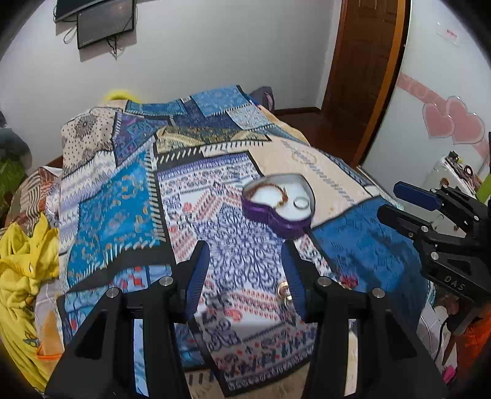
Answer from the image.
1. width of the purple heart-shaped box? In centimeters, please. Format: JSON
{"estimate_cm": 9.3}
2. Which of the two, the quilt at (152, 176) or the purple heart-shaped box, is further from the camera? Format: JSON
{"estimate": "quilt"}
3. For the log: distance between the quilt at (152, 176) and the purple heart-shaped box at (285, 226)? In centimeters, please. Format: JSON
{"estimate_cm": 22.1}
